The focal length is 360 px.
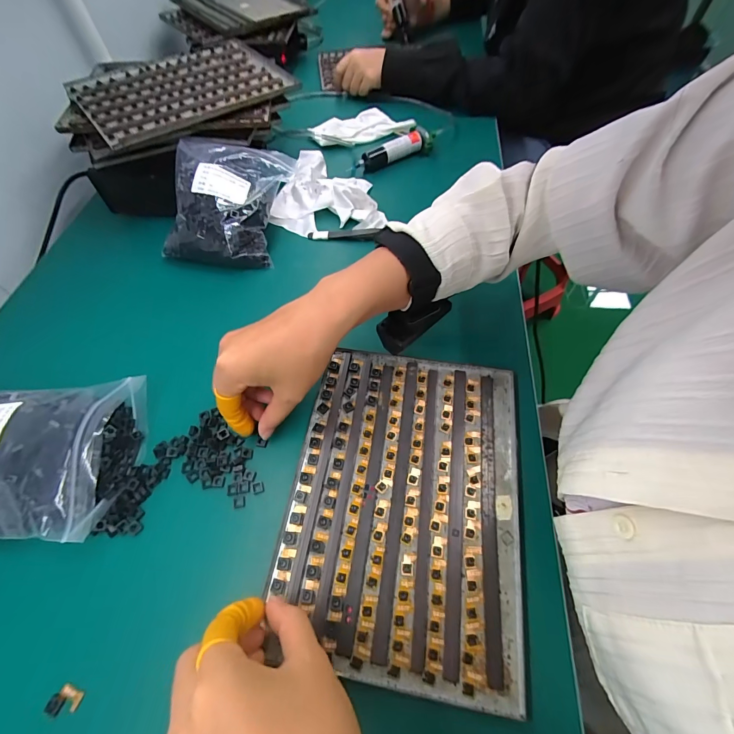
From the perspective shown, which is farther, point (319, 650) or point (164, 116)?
point (164, 116)

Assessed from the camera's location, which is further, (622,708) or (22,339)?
(22,339)

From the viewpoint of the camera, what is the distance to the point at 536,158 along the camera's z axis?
2.542 ft

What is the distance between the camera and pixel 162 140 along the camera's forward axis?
1.380ft

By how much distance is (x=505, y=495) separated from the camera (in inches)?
11.36

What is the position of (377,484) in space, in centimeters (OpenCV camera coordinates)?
(0.9, 9.7, 29.4)

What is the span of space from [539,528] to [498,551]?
57mm

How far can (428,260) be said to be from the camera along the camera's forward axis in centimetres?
27.3

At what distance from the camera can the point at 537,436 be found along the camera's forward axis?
0.336 meters

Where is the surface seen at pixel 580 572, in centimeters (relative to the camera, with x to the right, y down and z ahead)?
(13.3, 12.8, 22.4)

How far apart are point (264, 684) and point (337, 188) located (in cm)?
47.8

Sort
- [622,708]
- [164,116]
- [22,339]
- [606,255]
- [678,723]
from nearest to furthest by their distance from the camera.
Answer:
[678,723] → [622,708] → [606,255] → [164,116] → [22,339]

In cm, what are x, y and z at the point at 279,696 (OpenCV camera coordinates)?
(-4.0, 15.2, 16.6)

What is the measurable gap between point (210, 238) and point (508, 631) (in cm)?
45.6

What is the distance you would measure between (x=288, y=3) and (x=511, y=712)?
1.078 metres

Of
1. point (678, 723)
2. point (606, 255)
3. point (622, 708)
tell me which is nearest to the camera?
point (678, 723)

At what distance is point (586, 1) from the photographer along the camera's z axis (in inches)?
20.68

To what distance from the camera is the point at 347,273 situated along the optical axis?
0.271 metres

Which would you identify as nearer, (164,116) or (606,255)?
(606,255)

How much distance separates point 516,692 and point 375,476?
16.1 centimetres

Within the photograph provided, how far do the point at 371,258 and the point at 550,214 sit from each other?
14.0 centimetres

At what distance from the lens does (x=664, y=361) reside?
7.48 inches

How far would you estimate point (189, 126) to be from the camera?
1.405 ft
